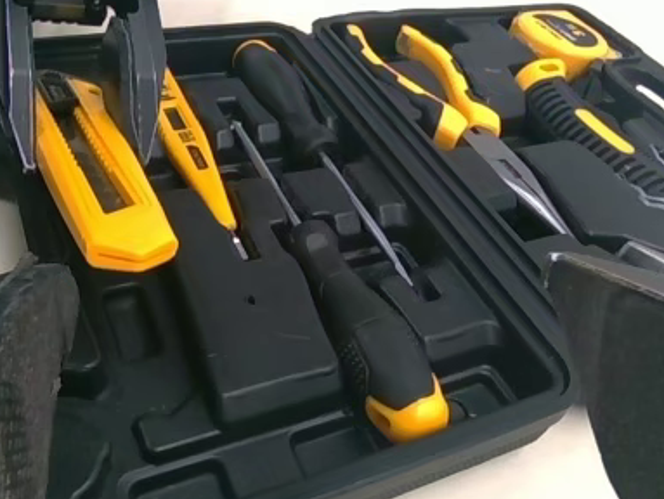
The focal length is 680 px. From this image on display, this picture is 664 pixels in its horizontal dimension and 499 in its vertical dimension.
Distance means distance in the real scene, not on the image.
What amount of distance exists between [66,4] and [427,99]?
160mm

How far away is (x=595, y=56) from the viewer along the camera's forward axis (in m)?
0.371

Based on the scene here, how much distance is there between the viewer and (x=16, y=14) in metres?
0.205

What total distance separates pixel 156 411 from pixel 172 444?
0.49 inches

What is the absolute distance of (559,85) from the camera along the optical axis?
0.339 m

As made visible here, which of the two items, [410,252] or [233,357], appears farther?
[410,252]

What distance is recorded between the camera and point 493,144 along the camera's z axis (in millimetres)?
301

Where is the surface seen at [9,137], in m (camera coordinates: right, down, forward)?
(-0.103, -0.036, 0.207)

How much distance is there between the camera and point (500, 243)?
25.1cm

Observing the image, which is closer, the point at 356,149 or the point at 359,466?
the point at 359,466

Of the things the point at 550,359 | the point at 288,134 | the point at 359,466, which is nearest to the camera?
the point at 359,466

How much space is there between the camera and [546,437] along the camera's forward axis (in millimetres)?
226

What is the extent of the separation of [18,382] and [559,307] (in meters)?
0.074

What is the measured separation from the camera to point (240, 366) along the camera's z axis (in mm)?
199

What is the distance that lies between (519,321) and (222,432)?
103mm

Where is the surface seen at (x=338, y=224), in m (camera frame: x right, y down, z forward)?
(0.002, -0.010, 0.256)

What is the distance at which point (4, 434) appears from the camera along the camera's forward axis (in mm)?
68

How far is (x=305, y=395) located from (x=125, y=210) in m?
0.075

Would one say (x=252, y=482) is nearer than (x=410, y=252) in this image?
Yes

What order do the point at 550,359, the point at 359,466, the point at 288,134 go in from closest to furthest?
1. the point at 359,466
2. the point at 550,359
3. the point at 288,134

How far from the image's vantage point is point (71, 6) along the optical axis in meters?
0.239

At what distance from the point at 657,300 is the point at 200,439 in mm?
141

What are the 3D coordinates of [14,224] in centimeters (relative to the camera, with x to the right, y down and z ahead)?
(-11.5, -0.9, 23.5)
